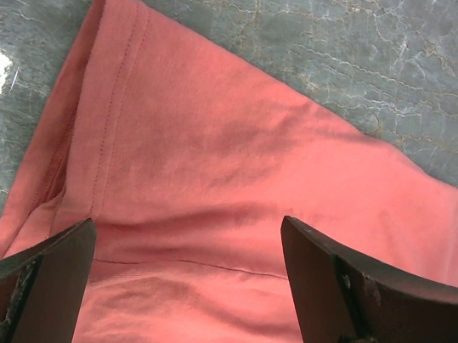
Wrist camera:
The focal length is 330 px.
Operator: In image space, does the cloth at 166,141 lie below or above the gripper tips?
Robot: above
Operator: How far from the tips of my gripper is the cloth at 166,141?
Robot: 0.059m
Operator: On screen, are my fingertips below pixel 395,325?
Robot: no
